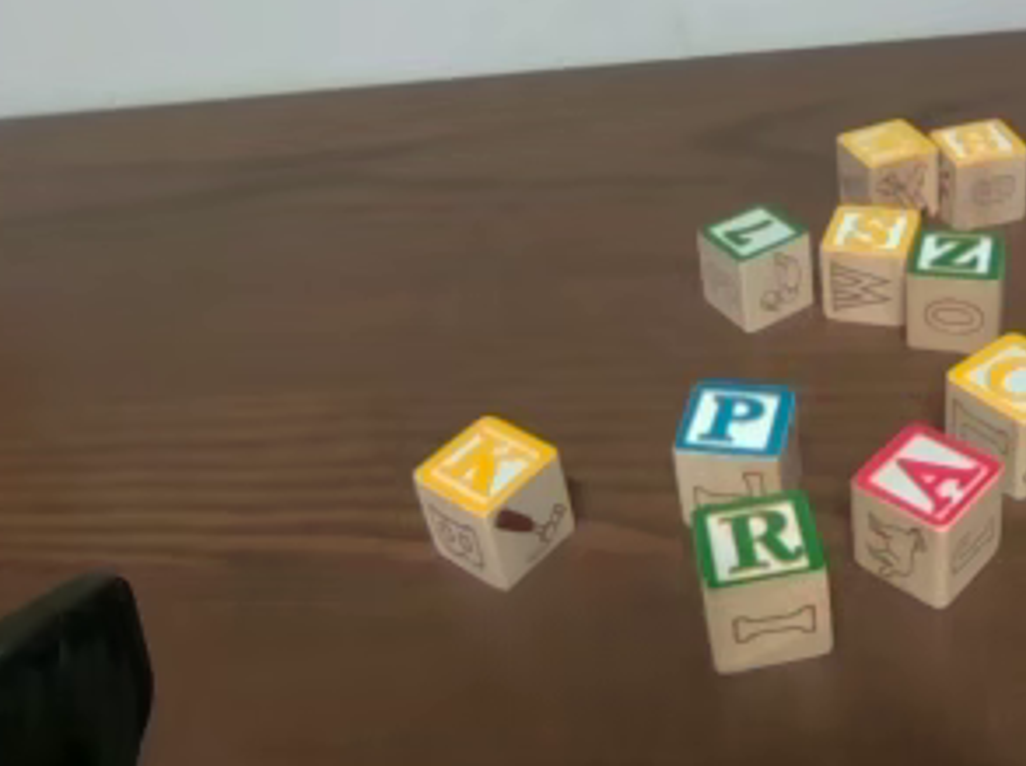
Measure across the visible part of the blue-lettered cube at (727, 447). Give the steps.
True size ≈ 3.3 cm
Opposite edges: (673, 450), (795, 444)
Size in pixels = √((795 − 673)² + (450 − 444)²) = 122 px
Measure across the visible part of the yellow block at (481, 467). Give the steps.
True size ≈ 2.8 cm
Opposite edges: (445, 497), (524, 433)
Size in pixels = √((524 − 445)² + (497 − 433)²) = 102 px
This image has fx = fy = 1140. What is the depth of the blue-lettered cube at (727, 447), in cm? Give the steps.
Distance = focal length × true size / size in pixels = 1140 × 3.3 / 122 = 30.8 cm
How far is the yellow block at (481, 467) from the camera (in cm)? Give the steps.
Distance = focal length × true size / size in pixels = 1140 × 2.8 / 102 = 31.3 cm
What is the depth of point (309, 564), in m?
0.33
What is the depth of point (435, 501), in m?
0.31
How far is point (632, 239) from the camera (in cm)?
46.4
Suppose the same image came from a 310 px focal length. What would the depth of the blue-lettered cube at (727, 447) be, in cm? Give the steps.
Distance = focal length × true size / size in pixels = 310 × 3.3 / 122 = 8.4 cm
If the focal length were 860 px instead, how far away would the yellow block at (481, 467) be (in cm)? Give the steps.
Distance = focal length × true size / size in pixels = 860 × 2.8 / 102 = 23.6 cm
